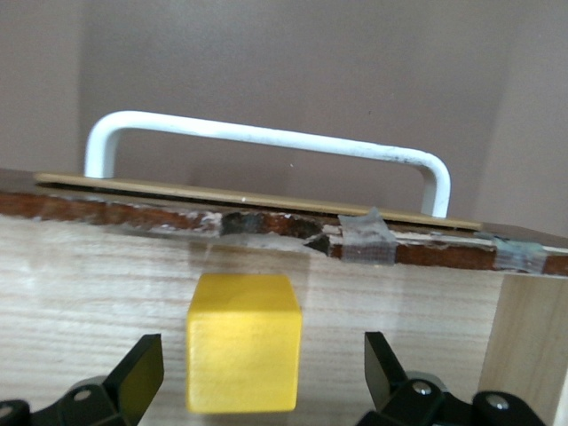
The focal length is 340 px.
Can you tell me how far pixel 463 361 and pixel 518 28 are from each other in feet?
0.90

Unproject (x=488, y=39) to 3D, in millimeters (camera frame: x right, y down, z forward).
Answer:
(172, -149, 289)

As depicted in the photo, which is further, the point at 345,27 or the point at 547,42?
the point at 547,42

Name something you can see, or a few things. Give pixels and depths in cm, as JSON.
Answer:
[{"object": "handle", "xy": [266, 138], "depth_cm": 14.9}, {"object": "block", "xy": [243, 353], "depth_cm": 13.9}]

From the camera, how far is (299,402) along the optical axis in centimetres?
20.8

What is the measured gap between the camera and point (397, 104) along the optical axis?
294 mm

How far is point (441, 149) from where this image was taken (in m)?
0.31

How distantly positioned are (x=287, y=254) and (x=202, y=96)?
16.1 cm

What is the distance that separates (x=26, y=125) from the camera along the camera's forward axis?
0.27m

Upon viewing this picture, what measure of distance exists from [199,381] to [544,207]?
1.163 ft

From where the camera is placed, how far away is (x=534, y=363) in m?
0.19

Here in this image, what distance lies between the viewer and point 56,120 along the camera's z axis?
10.55 inches

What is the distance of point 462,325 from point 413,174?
0.475ft

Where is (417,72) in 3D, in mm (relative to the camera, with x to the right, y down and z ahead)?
(111, -121, 289)

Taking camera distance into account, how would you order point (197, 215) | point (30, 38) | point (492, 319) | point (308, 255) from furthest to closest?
point (30, 38) > point (492, 319) > point (308, 255) > point (197, 215)

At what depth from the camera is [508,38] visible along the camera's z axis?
291 mm

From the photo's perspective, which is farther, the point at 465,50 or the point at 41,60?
the point at 465,50

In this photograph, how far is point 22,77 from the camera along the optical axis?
0.850ft
